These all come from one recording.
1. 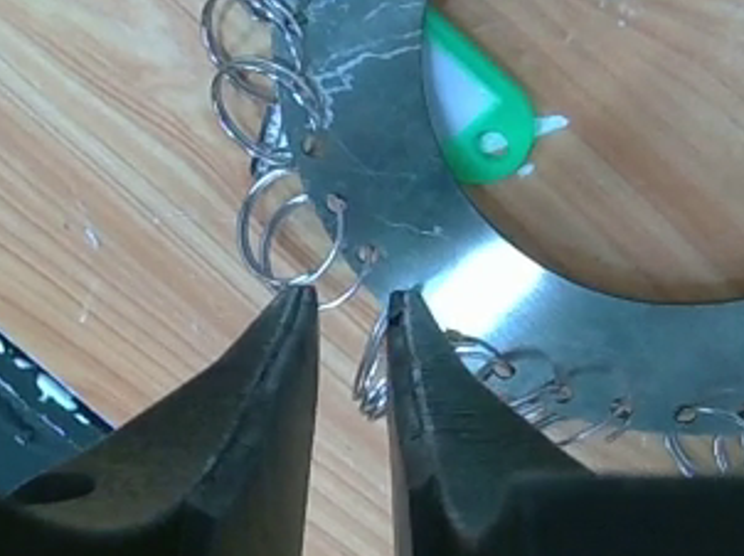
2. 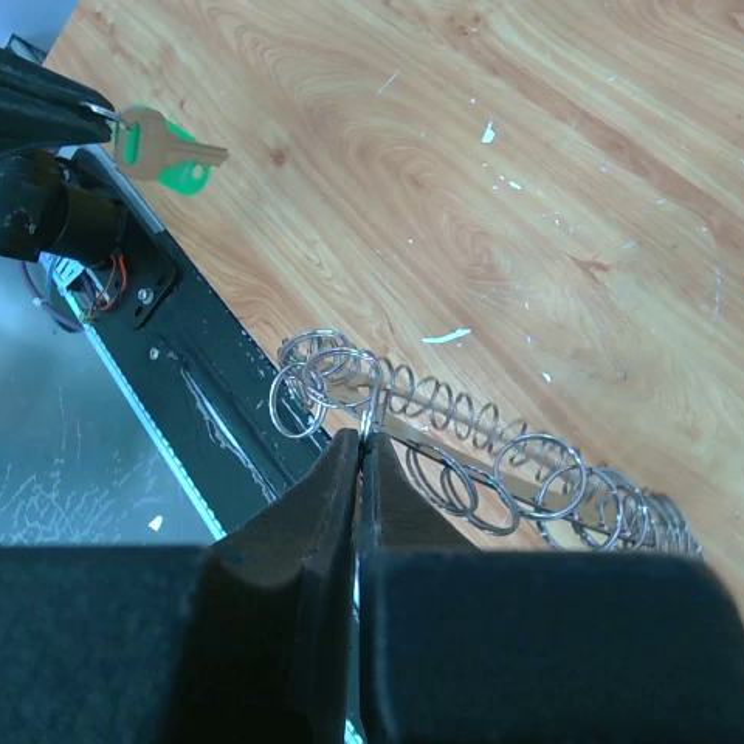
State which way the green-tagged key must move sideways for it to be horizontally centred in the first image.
left
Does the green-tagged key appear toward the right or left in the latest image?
left
